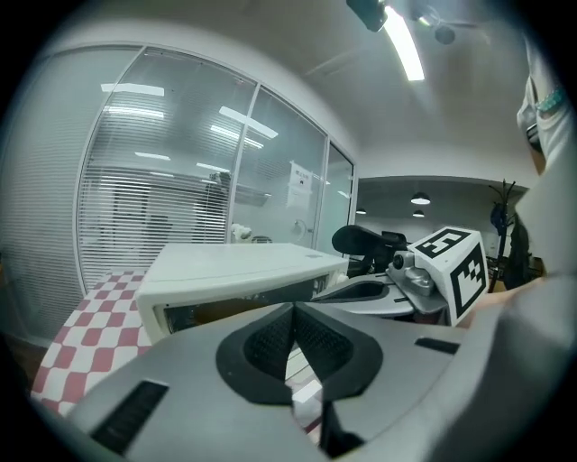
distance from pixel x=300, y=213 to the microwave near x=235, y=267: 125.9 cm
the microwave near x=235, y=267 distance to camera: 20.9 cm
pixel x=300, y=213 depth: 142.6 cm
